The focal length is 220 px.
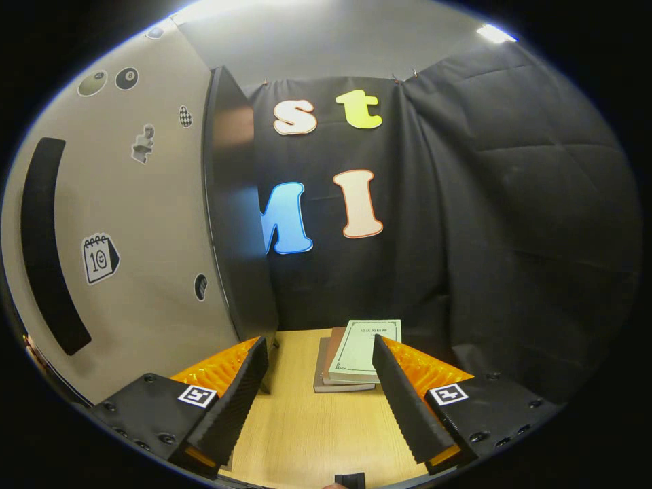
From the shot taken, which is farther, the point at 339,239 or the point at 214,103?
the point at 339,239

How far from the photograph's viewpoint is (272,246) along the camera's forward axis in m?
0.796

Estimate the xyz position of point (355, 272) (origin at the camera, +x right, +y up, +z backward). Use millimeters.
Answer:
(114, -123, -811)

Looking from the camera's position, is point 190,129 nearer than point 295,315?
Yes

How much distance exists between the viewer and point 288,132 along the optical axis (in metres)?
0.777

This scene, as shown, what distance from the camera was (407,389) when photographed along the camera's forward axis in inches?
2.88

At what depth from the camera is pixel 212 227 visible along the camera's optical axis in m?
0.335

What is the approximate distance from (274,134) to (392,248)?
72.0cm

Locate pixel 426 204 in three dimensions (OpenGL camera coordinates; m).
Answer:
(0.374, 0.172, -0.725)

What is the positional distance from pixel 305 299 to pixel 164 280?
64.9 centimetres

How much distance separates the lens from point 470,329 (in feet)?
2.040

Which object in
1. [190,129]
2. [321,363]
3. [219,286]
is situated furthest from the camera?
[321,363]

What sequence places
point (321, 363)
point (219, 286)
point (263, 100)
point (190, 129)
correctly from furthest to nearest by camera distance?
1. point (263, 100)
2. point (321, 363)
3. point (219, 286)
4. point (190, 129)

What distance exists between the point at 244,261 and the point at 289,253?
0.339 m

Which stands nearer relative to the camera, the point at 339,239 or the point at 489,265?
the point at 489,265

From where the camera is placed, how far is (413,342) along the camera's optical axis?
764mm

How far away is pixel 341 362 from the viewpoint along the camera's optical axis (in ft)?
1.458

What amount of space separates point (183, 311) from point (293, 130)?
848 mm

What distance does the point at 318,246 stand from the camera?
0.804m

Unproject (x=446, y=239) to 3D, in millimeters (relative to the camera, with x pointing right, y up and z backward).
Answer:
(435, 23, -687)

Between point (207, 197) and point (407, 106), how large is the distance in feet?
3.020

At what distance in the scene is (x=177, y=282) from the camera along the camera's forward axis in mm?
235

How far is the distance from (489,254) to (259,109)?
3.761 feet
